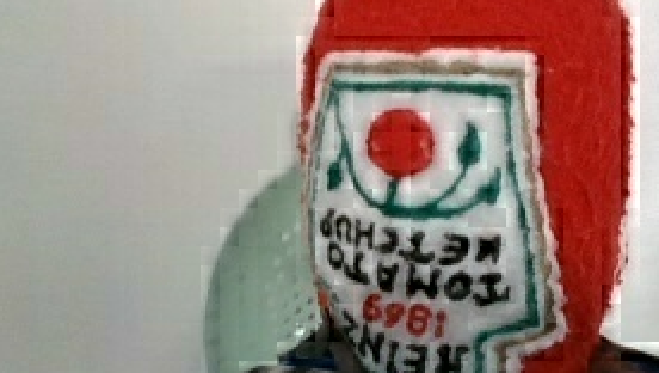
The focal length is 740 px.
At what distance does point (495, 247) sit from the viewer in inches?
5.10

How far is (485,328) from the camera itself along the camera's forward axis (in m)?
0.135

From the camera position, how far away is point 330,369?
131 mm

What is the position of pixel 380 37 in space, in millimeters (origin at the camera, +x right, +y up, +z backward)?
(9, 25, -126)

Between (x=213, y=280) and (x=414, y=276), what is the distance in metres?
0.228

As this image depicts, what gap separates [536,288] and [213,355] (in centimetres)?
24.1

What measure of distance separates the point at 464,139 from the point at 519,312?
34 millimetres

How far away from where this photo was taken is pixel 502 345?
5.37 inches

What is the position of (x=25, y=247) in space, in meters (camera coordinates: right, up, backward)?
(-0.142, -0.028, -0.340)

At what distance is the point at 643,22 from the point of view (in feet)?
1.117

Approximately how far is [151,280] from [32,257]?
56mm

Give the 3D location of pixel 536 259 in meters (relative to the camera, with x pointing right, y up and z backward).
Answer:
(0.037, -0.013, -0.131)

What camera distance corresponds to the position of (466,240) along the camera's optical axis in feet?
0.425

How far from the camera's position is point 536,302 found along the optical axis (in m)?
0.134

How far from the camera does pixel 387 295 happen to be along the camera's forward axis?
135 millimetres

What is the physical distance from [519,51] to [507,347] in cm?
5.4

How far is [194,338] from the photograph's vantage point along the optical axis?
34.9 cm
